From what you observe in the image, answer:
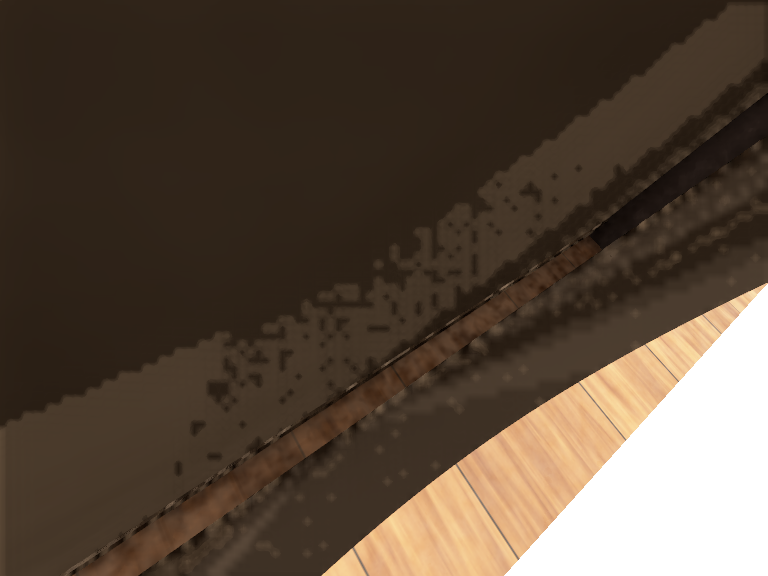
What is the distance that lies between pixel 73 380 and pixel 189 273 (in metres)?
0.061

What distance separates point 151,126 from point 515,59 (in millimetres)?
110

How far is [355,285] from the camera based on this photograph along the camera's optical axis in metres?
0.206

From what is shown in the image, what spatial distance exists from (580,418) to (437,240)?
0.900 m

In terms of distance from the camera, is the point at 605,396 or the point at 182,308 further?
the point at 605,396

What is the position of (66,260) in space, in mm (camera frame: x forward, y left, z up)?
(77, 73, 6)

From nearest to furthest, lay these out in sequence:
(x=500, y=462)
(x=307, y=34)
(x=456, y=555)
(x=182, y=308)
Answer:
(x=307, y=34) → (x=182, y=308) → (x=456, y=555) → (x=500, y=462)

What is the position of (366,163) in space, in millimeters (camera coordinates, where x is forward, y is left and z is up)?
(112, 6, 41)

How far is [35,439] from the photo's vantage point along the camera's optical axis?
136 mm

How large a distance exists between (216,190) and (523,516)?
37.17 inches

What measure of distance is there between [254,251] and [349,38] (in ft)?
0.232

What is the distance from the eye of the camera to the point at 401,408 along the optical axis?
9.8 cm

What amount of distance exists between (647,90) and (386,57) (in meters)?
0.234

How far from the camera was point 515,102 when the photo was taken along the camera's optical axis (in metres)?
0.135

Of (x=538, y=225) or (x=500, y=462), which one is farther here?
(x=500, y=462)

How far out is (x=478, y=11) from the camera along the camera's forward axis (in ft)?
0.283

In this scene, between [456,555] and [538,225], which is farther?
[456,555]

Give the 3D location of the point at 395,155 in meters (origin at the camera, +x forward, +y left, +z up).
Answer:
(0.117, -0.004, 0.046)

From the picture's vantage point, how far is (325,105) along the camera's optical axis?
0.083 metres

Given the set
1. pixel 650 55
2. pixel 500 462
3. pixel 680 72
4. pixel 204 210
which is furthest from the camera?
pixel 500 462

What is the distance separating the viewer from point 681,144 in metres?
0.579

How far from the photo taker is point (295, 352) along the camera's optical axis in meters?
0.253

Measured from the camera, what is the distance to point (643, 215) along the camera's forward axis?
3.282ft
